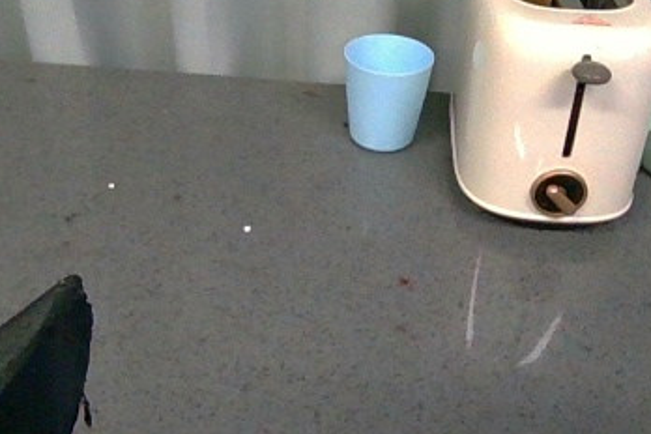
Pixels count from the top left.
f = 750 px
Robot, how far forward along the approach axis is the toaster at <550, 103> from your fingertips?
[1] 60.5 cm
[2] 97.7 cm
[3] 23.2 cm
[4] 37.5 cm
[4] 37.5 cm

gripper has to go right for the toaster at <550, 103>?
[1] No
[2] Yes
[2] Yes

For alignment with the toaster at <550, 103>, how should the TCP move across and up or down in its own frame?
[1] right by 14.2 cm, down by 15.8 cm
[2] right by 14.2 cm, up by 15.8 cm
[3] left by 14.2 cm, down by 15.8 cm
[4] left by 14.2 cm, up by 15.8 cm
[1] right by 14.2 cm, down by 15.8 cm

